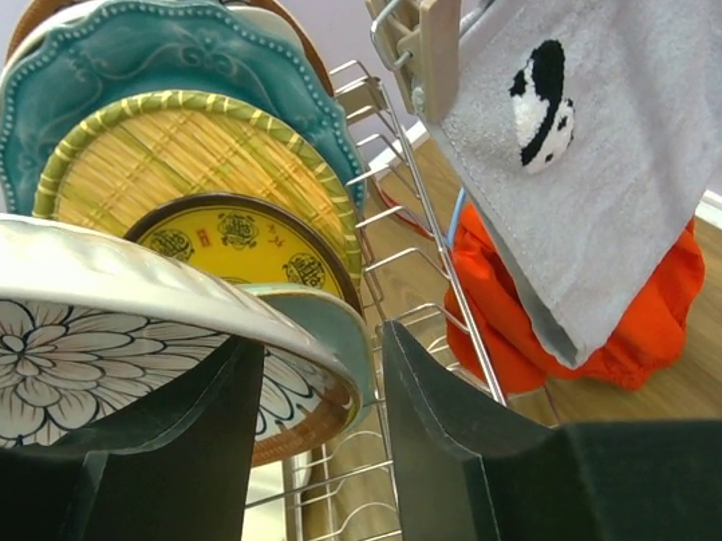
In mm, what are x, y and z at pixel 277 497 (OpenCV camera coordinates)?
(-89, 242, 557)

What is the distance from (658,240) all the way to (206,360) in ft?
1.165

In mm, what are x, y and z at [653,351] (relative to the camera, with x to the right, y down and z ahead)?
(236, 65, 431)

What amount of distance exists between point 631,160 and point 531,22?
0.460 ft

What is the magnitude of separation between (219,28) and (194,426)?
0.717ft

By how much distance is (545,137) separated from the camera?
26.0cm

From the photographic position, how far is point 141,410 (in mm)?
85

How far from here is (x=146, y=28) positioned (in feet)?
0.809

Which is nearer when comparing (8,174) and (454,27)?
(454,27)

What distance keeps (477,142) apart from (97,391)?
0.598ft

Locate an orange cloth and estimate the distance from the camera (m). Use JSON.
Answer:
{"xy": [651, 320], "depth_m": 0.419}

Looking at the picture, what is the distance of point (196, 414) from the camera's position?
8.4cm

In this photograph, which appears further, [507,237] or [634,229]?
[634,229]

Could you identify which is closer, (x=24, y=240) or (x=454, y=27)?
(x=24, y=240)

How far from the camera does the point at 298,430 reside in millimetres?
196

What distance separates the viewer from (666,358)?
17.44 inches

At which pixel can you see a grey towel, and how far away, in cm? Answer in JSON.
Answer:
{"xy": [608, 115], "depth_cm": 29.9}

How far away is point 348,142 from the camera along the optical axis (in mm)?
271

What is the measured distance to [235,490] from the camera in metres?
0.109
